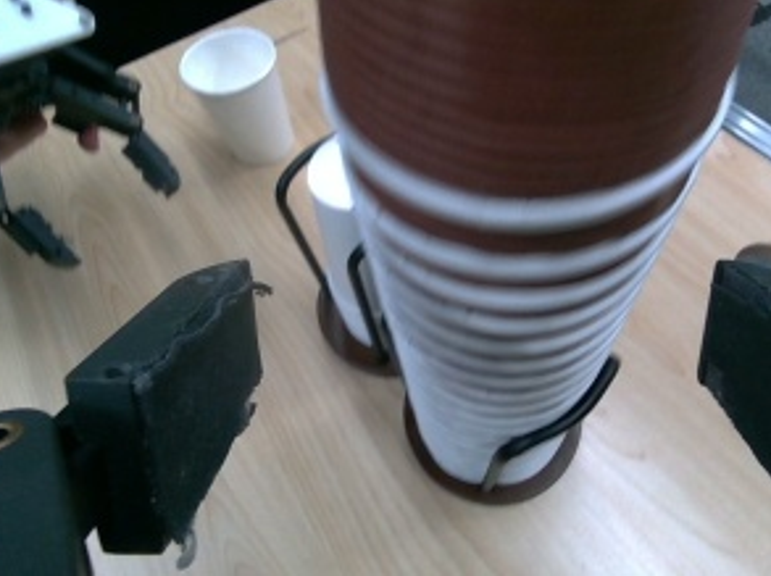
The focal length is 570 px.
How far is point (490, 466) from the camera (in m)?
0.27
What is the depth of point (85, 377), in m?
0.06
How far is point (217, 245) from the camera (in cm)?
45.1
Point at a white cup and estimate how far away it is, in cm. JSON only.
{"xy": [227, 67], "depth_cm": 47.2}
